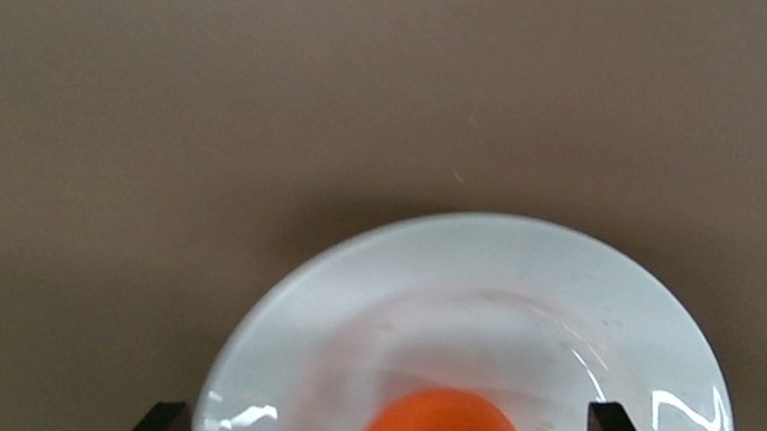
**Question:** Find a plate and give the pixel.
**Answer:** <463, 269>

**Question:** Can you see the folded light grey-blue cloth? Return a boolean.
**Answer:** false

